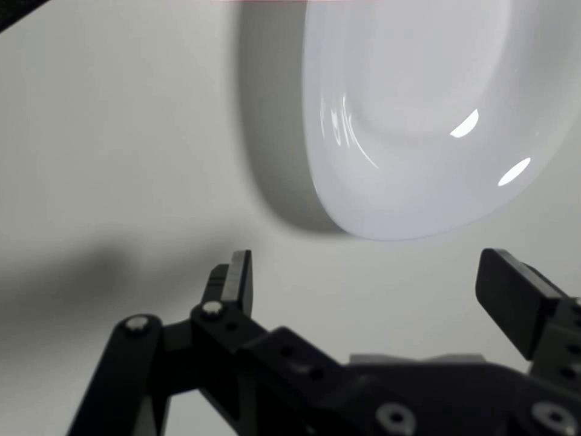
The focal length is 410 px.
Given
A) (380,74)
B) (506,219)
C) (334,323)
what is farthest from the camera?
(506,219)

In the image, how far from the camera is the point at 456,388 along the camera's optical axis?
0.082 metres

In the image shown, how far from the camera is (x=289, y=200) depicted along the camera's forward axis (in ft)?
0.779

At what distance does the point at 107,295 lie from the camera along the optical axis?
0.210 metres

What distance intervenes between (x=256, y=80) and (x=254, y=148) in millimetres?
33

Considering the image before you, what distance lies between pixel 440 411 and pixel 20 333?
0.200m

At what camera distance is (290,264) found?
260mm

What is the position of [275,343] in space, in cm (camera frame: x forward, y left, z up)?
(9.3, 0.3, -2.8)

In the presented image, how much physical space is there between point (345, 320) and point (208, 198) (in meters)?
0.155

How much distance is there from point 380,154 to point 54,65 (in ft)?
0.554

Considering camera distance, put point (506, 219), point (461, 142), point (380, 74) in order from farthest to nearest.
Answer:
point (506, 219) → point (461, 142) → point (380, 74)

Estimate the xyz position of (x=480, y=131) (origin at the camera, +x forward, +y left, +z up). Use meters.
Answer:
(0.275, -0.125, 0.057)

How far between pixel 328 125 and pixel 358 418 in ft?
0.480

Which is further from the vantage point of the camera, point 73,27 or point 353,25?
point 353,25

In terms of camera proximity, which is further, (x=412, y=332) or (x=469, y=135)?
(x=412, y=332)

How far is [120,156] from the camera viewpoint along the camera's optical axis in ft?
0.600

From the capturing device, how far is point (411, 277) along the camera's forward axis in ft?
1.068

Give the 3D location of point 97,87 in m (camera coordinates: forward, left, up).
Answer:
(0.167, 0.078, 0.053)

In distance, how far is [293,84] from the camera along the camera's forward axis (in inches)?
8.16

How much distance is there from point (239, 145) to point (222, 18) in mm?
58

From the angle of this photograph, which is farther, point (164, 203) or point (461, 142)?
point (461, 142)

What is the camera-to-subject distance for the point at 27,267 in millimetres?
185

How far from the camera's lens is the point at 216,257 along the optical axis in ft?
0.758
